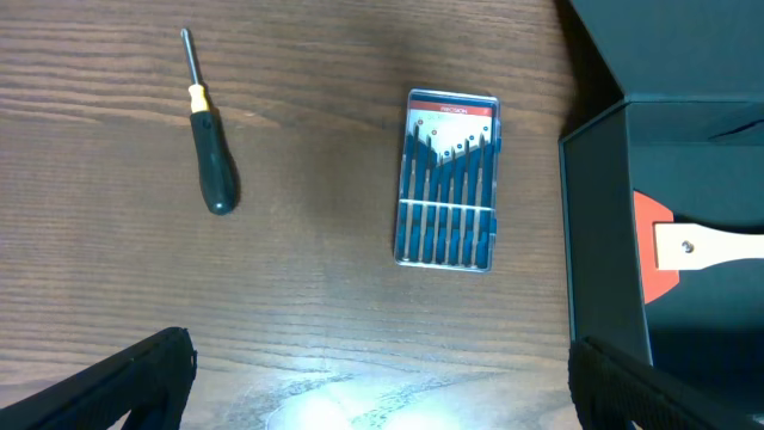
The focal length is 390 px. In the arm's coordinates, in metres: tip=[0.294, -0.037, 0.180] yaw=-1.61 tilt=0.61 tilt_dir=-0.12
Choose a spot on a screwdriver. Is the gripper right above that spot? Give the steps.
Screwdriver: at (216, 163)
Spot straight below the gripper: (368, 300)
Offset right in the image: about -0.109 m
Offset up in the image: about 0.095 m
Image right, in the arm's axes = (cos(yaw), sin(yaw)) = (cos(-1.61), sin(-1.61)) = (-0.039, -0.999)
Image up, in the arm's axes = (-sin(yaw), cos(yaw)) = (0.999, -0.039)
Move = offset right * image right + offset up * image up = -0.109 * (-0.039, -0.999) + 0.095 * (0.999, -0.039) = (0.099, 0.105) m
Target = tip + move = (0.294, -0.037) + (0.099, 0.105) = (0.393, 0.068) m
Distance to move = sqrt(0.099^2 + 0.105^2) = 0.144 m
Lined up (within 0.02 m)? 0.144 >= 0.02, so no
